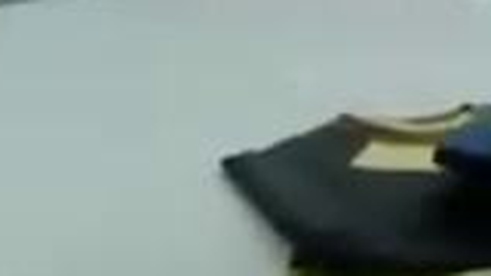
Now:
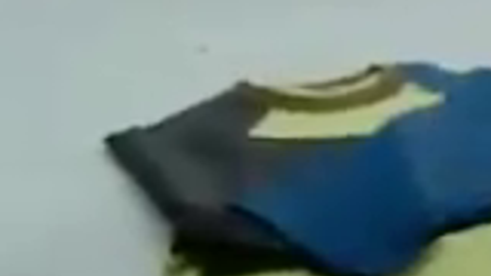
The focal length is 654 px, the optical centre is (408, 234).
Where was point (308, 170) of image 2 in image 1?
[408, 199]
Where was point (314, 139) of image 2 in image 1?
[413, 170]
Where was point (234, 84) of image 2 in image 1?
[337, 116]
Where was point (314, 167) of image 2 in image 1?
[414, 197]
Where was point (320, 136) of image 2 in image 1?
[418, 168]
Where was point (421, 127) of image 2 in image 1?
out of view
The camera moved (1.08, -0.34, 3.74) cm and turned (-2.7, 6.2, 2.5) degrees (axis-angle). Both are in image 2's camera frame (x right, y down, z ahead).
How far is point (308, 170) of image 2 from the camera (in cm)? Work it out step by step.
Same point in image 1: (408, 199)
Lens distortion: small
With the camera's turn undone = (408, 199) rotated by (2.7, -6.2, -2.5) degrees = (335, 169)
Disparity in x = 335 - 308 = 27 px
Pixels from centre = 335 - 408 = -73 px
Depth = (focal length * move right - pixels from centre * move ahead) / disparity = (654 * 1.08 - (-73) * 3.74) / 27 = (706.32 - (-273.02)) / 27 = 979.34 / 27 = 36.3 cm
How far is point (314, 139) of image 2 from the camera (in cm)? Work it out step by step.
Same point in image 1: (413, 170)
Lens distortion: small
With the camera's turn undone = (413, 170) rotated by (2.7, -6.2, -2.5) degrees = (338, 140)
Disparity in x = 338 - 314 = 24 px
Pixels from centre = 338 - 408 = -70 px
Depth = (focal length * move right - pixels from centre * move ahead) / disparity = (654 * 1.08 - (-70) * 3.74) / 24 = (706.32 - (-261.8)) / 24 = 968.12 / 24 = 40.3 cm
